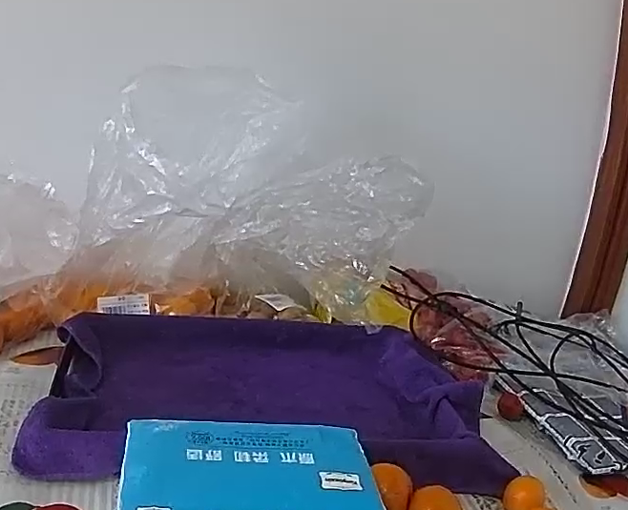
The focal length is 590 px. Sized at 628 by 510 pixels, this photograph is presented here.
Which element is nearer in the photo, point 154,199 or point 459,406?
point 154,199

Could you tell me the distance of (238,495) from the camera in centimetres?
30.1

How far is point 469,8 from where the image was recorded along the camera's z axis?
0.677m

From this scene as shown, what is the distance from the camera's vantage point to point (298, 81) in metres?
0.656

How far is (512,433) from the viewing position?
52.0 cm

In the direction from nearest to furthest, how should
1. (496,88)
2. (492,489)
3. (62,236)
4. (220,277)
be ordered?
(492,489), (62,236), (220,277), (496,88)

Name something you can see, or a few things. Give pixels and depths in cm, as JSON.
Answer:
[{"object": "rectangular blue tissue pack", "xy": [249, 494], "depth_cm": 30.5}, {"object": "purple towel-lined tray", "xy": [267, 379], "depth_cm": 53.9}]

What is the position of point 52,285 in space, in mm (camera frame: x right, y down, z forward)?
(-256, 22, 539)

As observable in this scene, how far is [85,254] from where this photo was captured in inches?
19.01

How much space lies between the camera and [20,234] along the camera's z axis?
45.5 cm

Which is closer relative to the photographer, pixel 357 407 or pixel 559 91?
pixel 357 407

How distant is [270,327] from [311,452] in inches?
9.76

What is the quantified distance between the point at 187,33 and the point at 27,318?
0.352m

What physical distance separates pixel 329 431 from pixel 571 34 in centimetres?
65.8

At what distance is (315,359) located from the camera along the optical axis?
0.589 m

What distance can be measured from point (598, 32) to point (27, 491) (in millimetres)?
876

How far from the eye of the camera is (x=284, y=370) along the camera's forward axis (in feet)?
1.842

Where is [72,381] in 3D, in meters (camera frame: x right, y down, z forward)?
(-0.195, 0.098, 0.437)
